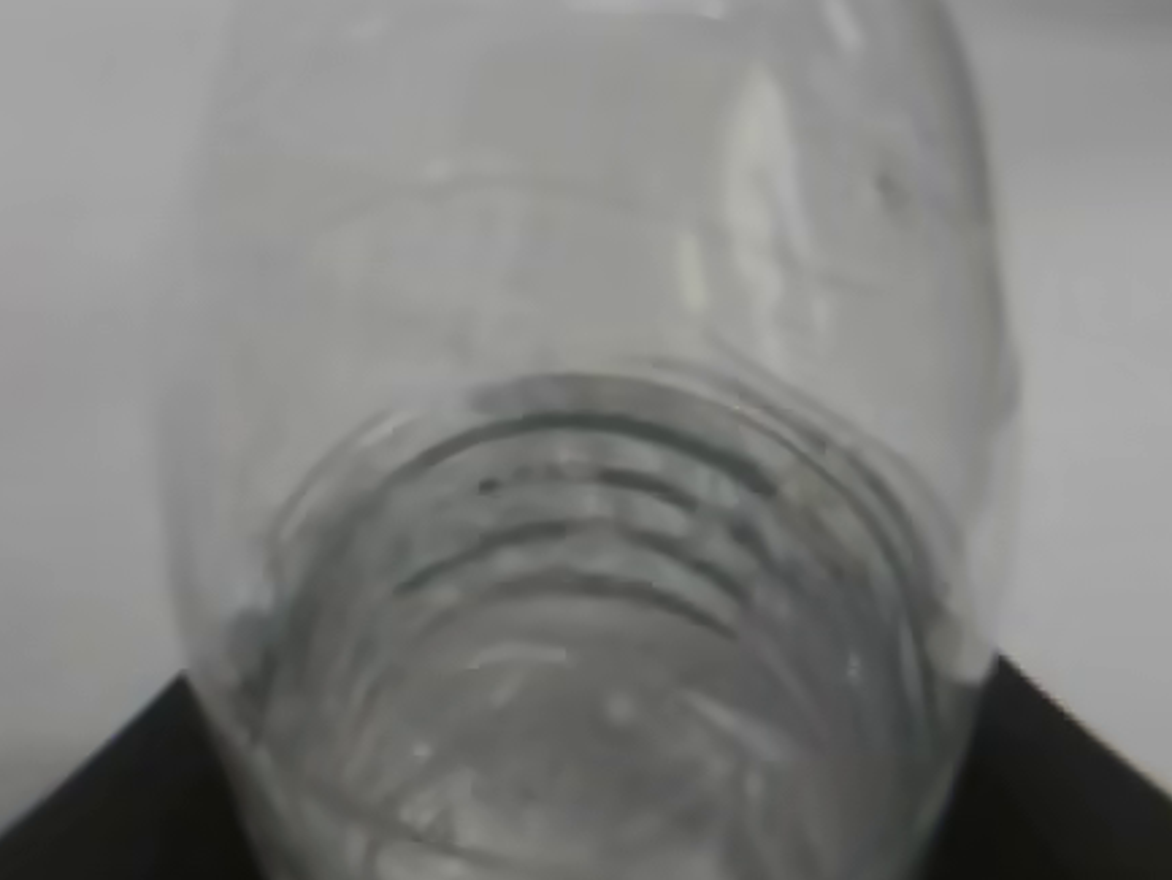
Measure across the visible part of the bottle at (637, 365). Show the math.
Real span: about 15.7 cm
Endpoints: (169, 365), (1013, 365)
Span in the image = 1013 - 169 = 844 px
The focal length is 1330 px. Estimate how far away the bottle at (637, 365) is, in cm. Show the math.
Distance = focal length * real span / span in the image = 1330 * 15.7 / 844 = 24.7 cm
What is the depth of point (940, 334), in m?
0.251
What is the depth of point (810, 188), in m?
0.286
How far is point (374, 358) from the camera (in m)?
0.252
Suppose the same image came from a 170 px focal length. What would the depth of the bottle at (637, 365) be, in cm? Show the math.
Distance = focal length * real span / span in the image = 170 * 15.7 / 844 = 3.2 cm
